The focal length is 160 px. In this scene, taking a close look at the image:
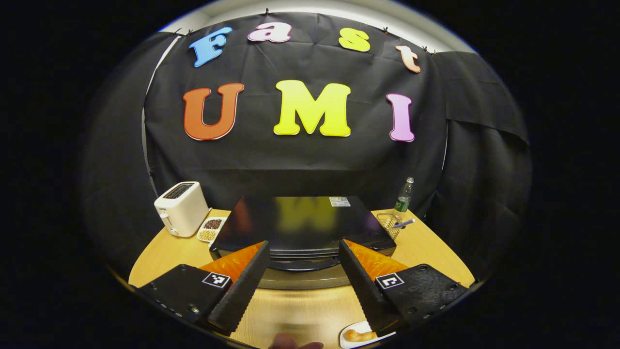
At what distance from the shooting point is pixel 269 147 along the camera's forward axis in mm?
633

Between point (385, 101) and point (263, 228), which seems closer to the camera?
point (263, 228)

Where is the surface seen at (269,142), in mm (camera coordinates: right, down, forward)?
(-170, -175, 627)

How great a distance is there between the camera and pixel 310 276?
23.8 centimetres

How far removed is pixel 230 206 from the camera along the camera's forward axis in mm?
686

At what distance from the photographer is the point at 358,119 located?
2.087 ft

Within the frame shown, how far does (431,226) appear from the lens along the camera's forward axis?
779mm

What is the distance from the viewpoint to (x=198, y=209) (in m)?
0.49

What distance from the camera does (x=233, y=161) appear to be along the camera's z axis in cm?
62.7

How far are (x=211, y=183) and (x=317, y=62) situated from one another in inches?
32.79

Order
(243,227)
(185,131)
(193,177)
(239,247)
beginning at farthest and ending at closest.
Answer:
(193,177)
(185,131)
(243,227)
(239,247)

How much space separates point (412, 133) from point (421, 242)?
0.62 meters

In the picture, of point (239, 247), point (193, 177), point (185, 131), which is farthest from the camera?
point (193, 177)

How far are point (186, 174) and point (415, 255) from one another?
3.459 feet

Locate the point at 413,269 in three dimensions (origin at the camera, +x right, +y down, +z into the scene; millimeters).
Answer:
(68, 66, 65)

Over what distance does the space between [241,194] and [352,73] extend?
851 mm

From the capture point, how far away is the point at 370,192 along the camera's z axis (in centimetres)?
75.3

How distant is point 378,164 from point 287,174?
0.44 metres

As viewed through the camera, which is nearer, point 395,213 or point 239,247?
point 239,247

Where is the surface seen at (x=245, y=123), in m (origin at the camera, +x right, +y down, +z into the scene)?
(-0.274, -0.267, 0.588)

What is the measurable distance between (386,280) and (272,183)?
25.68 inches

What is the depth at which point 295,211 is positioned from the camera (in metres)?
0.34

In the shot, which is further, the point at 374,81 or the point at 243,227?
the point at 374,81
